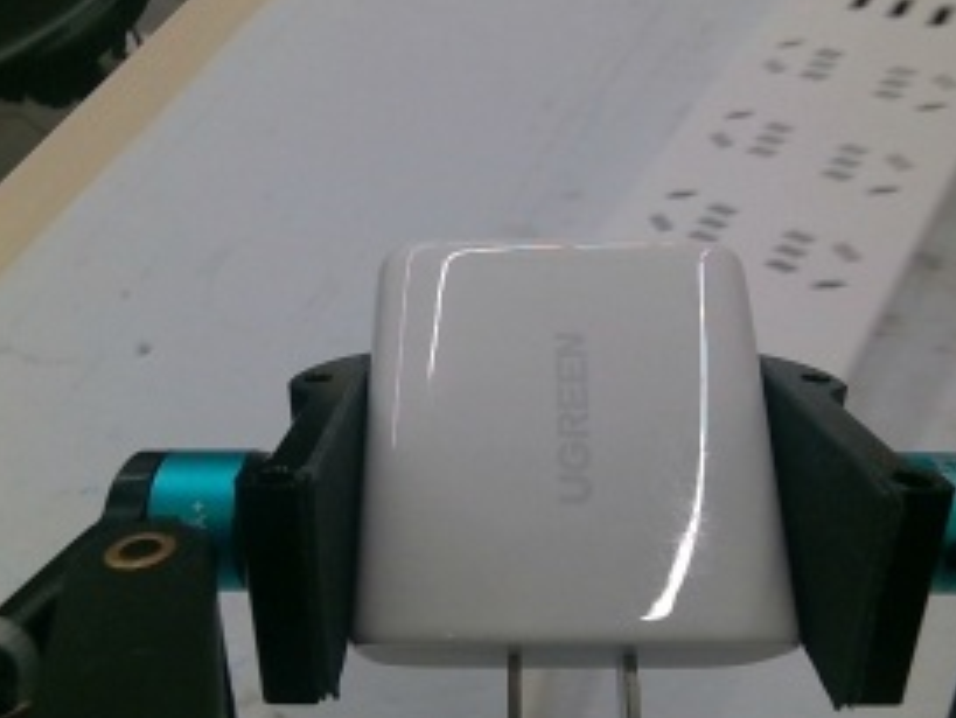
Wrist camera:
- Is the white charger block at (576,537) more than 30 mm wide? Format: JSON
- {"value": true}
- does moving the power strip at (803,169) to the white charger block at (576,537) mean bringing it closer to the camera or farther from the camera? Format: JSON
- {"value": "closer"}
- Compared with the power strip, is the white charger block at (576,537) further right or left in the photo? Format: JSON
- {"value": "left"}
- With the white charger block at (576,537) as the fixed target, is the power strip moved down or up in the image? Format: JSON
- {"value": "down"}
